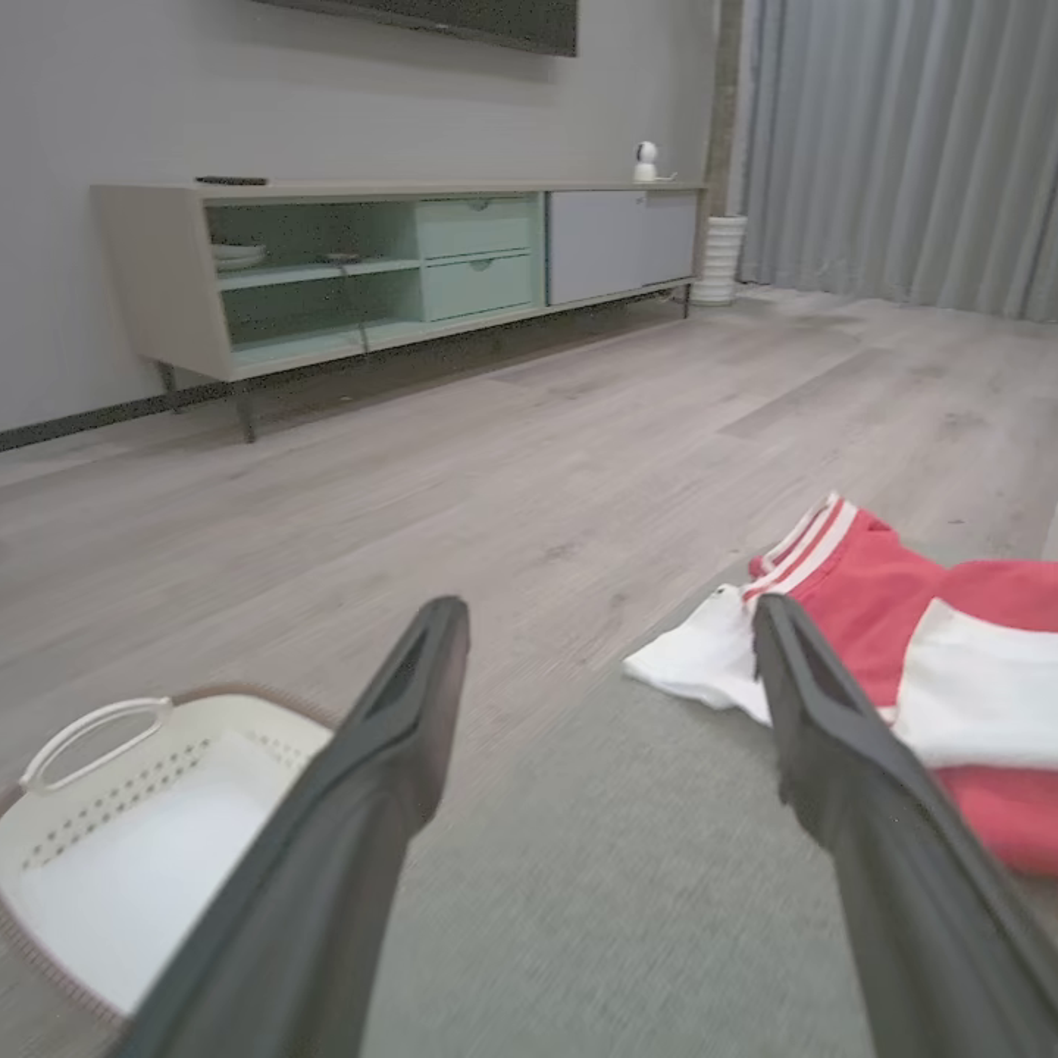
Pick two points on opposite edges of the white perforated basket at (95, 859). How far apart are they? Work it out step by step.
True span ≈ 23.6 cm
Opposite edges: (26, 956), (219, 688)
Span in the image = sqrt((219 - 26)^2 + (956 - 688)^2) = 330 px
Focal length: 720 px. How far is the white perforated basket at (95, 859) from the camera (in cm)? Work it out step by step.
Distance = focal length * true span / span in the image = 720 * 23.6 / 330 = 51.5 cm
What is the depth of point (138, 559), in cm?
111.5
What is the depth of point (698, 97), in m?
2.963
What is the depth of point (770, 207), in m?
3.619
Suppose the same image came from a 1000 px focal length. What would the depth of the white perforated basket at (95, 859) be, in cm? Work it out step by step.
Distance = focal length * true span / span in the image = 1000 * 23.6 / 330 = 71.5 cm
